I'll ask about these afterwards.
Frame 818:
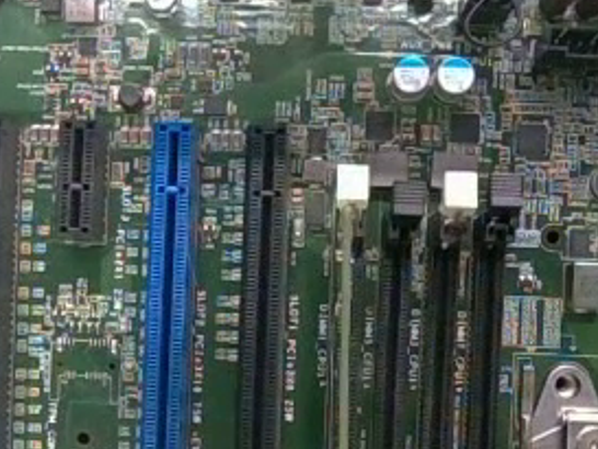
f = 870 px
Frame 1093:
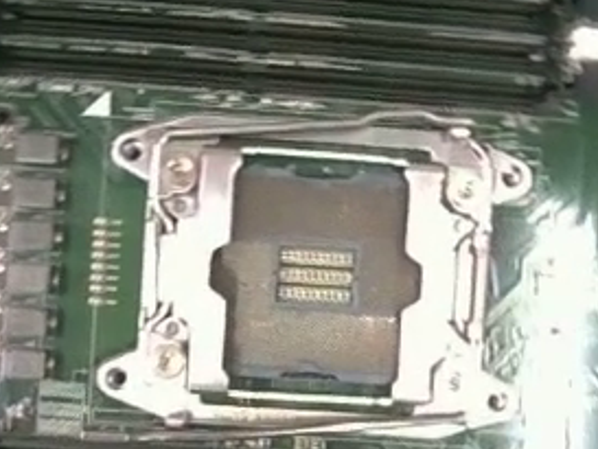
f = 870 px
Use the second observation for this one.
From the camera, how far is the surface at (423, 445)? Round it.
0.21 m
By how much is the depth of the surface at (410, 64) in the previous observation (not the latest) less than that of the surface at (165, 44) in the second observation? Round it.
0.03 m
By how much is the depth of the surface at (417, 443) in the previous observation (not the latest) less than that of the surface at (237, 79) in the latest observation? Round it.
0.03 m
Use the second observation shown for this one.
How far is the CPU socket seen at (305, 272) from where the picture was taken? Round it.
0.21 m
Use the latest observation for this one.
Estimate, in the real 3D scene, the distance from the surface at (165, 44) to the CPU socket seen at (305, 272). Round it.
0.07 m
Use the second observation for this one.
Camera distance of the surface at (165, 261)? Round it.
0.21 m
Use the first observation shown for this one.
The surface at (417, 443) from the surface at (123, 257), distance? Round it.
0.08 m
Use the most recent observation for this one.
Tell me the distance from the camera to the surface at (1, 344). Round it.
0.21 m
